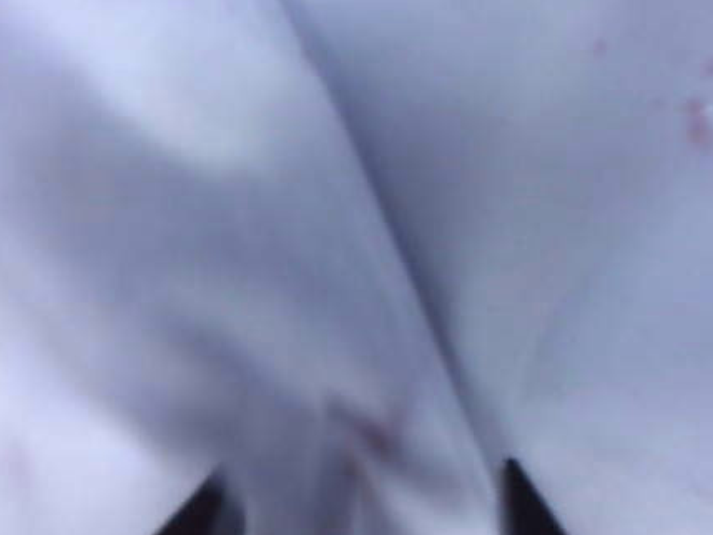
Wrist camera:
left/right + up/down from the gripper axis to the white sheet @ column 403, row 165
right: 0.3cm and up: 3.0cm
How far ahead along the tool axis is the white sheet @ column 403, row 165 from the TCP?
2.7cm
